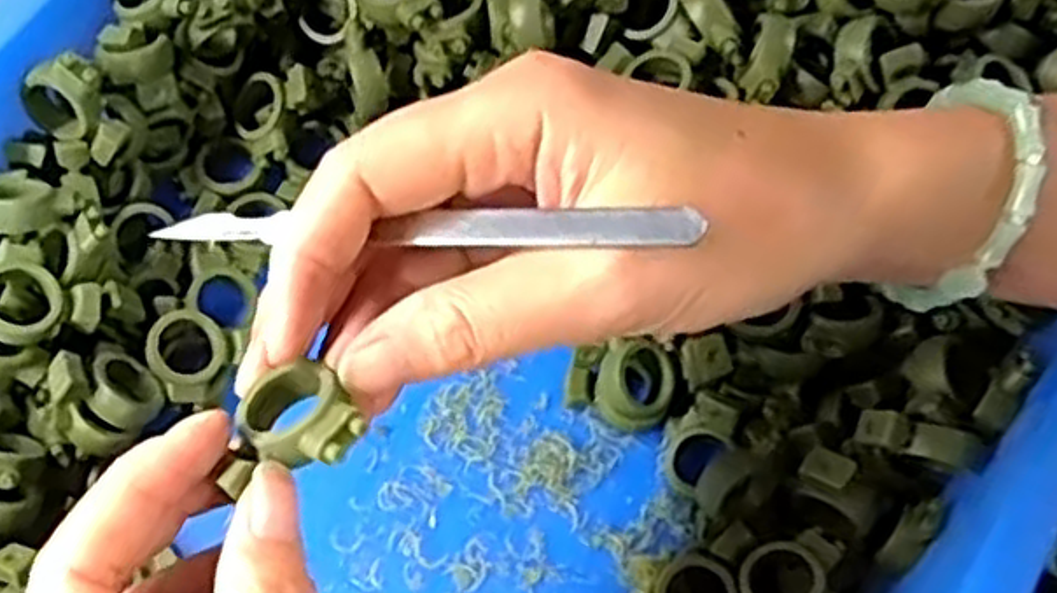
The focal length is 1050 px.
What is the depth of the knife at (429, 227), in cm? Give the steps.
Opposite edges: (156, 231), (708, 227)
True size parallel to the image plane ~ 12.9 cm
Size in the image = sqrt((708 - 156)**2 + (231 - 227)**2) = 552 px
Depth = focal length * true size / size in the image = 1050 * 12.9 / 552 = 24.5 cm
